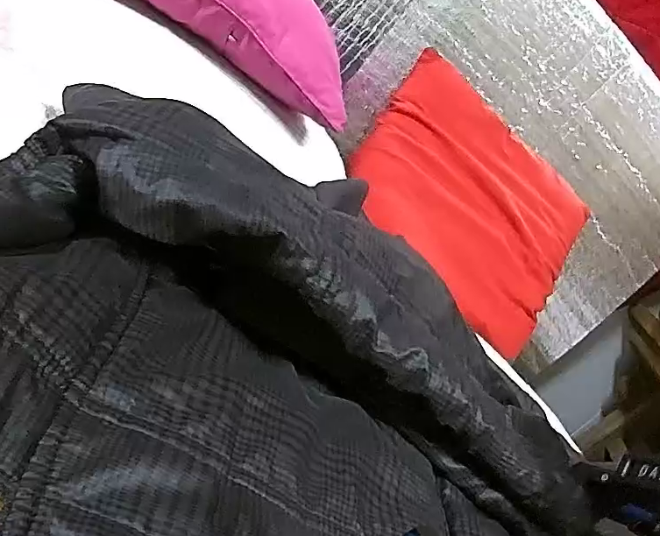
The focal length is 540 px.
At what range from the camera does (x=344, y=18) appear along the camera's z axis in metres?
0.874

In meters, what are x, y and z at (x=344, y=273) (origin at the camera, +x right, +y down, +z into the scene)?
(0.006, 0.002, 0.236)

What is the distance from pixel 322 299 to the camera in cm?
22.4

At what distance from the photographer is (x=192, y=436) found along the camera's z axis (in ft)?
0.509

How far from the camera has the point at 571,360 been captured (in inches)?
42.70

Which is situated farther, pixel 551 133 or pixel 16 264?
pixel 551 133

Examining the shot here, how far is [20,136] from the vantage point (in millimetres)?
245

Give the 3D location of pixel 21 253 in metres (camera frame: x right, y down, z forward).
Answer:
(-0.101, -0.008, 0.159)

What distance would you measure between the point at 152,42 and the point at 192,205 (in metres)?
0.332

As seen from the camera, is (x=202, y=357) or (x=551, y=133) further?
(x=551, y=133)

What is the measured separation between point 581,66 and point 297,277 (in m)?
0.902

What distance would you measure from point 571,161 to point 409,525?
35.46 inches

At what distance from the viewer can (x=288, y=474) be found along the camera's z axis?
176mm

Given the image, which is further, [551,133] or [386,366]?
[551,133]

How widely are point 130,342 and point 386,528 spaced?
12.1cm

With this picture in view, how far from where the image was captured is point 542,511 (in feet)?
0.915

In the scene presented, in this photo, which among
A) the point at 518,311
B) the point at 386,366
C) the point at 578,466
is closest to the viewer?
the point at 386,366

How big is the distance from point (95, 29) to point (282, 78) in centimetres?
17.8

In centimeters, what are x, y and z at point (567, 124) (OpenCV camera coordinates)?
(44.9, -27.9, 91.1)

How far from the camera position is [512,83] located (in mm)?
894

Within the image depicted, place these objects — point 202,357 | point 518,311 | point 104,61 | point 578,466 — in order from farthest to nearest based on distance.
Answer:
point 518,311 > point 104,61 > point 578,466 > point 202,357

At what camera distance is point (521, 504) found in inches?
10.84

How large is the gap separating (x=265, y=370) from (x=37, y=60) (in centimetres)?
36.2
